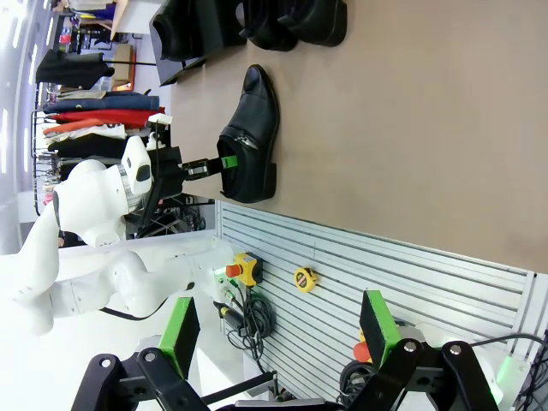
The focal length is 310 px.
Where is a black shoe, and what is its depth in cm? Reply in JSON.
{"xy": [248, 137], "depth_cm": 55.8}
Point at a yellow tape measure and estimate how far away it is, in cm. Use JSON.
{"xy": [305, 277], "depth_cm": 75.0}
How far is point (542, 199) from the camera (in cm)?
24.1
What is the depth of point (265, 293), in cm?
93.1
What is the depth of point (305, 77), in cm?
51.1
